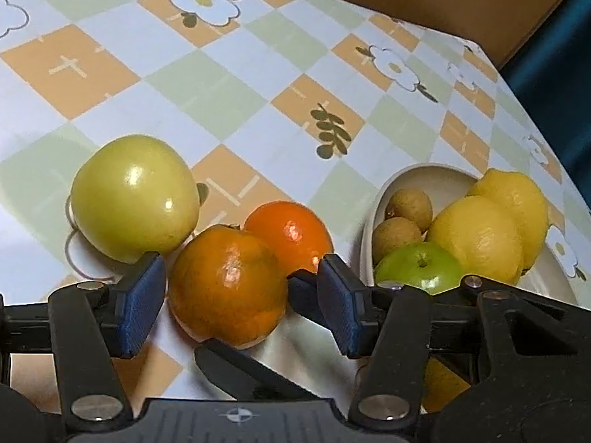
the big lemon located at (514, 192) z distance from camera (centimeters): 26.4
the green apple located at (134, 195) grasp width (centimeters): 4.5
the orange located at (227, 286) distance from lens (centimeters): 16.1
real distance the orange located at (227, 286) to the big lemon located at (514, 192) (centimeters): 20.1
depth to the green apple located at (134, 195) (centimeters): 16.4
